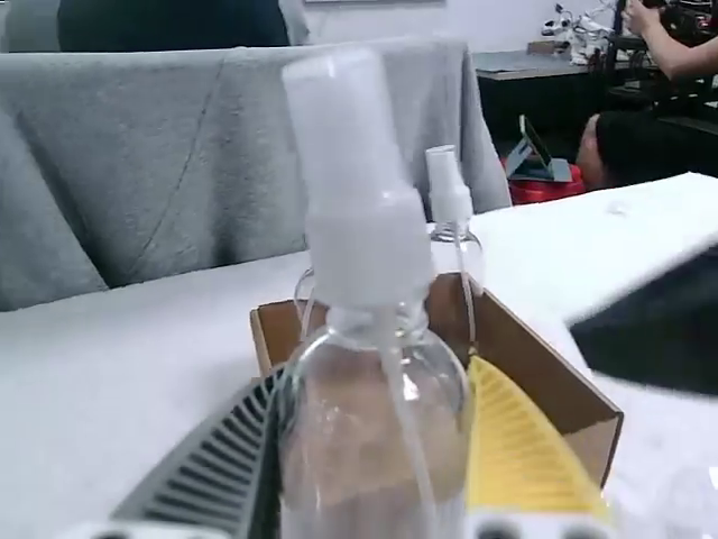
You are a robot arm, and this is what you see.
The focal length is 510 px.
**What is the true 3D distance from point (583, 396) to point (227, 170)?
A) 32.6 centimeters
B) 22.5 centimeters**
A)

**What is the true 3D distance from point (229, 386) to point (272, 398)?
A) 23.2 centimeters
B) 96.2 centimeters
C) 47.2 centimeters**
A)

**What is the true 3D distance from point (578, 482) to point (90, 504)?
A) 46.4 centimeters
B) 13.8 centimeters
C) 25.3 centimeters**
C)

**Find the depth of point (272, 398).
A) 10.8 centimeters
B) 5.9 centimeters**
A)

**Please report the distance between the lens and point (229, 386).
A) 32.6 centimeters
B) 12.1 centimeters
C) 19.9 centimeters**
A)

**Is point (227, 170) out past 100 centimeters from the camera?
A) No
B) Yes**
A)

